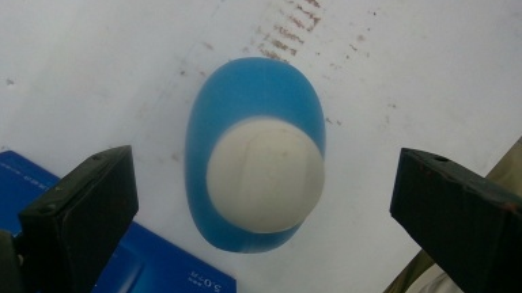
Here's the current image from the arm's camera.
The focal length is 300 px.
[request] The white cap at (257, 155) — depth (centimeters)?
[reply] Estimated at 7.3 centimeters.
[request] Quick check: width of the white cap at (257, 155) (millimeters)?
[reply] It measures about 33 millimeters.
